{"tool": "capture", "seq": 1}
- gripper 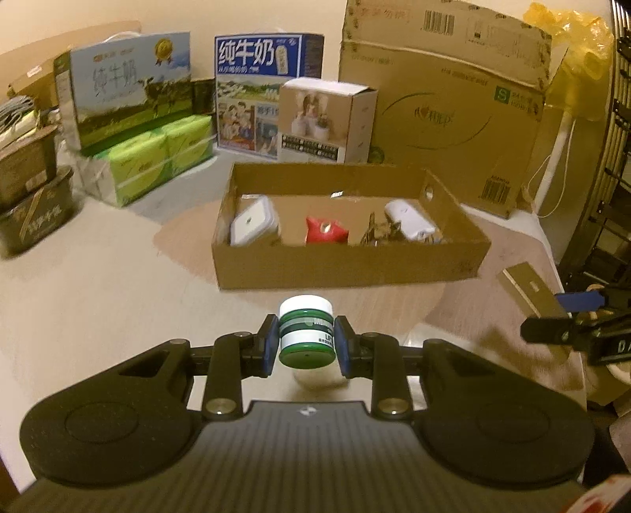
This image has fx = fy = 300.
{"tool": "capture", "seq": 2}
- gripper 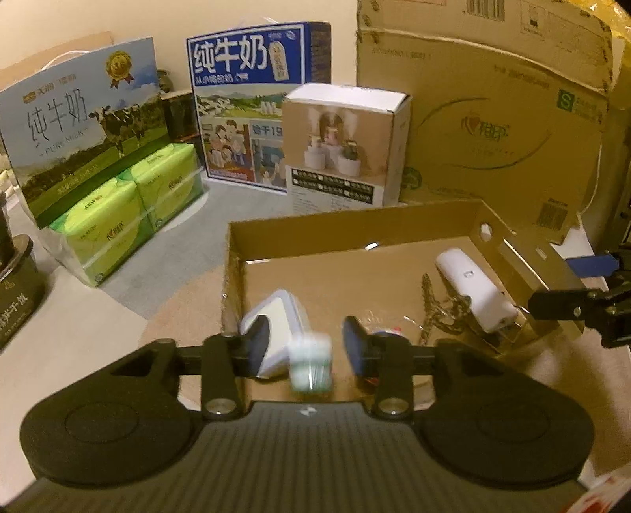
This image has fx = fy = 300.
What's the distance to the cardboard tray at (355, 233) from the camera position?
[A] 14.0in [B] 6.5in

A

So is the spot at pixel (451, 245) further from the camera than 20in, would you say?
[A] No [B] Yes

A

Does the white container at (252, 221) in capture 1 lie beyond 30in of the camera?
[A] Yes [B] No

B

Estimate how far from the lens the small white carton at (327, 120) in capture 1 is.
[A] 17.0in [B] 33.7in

A

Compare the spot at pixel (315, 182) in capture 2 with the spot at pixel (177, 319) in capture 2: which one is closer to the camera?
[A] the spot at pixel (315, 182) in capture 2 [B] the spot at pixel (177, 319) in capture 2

B

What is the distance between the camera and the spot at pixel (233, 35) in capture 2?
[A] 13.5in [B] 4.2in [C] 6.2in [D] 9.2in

A

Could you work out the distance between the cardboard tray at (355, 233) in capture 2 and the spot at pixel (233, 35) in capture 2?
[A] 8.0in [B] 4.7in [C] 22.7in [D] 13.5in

D

